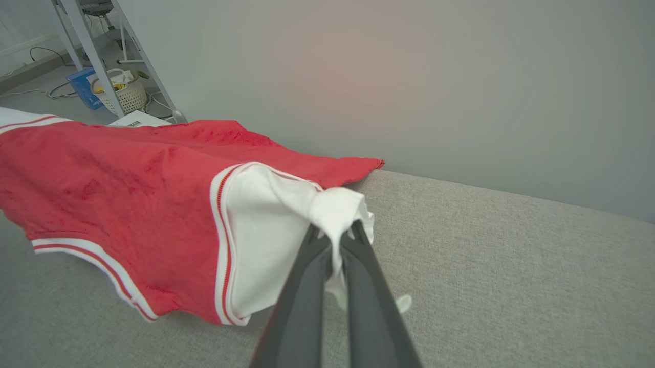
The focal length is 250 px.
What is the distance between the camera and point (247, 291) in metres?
0.147

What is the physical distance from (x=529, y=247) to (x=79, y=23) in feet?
4.687

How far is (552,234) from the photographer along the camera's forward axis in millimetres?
256

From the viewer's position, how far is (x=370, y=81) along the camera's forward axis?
44.3 cm

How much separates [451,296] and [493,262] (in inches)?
2.35

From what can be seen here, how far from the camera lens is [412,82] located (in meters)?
0.414

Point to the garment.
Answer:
(117, 194)

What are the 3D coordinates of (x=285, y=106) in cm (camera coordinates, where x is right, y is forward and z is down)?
(-9.3, 56.9, -17.5)

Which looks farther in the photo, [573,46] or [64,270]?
[573,46]

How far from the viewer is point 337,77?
0.465 meters

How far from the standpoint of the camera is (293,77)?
0.507 meters

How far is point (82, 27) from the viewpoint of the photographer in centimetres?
87.4

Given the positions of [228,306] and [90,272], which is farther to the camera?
[90,272]

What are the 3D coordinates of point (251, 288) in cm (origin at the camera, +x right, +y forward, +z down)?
(-4.4, 14.6, 6.2)

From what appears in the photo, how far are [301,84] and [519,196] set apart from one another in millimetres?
417

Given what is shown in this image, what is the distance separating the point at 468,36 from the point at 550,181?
29.6 cm

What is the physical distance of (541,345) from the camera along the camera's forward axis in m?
0.184

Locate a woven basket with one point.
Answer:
(119,92)
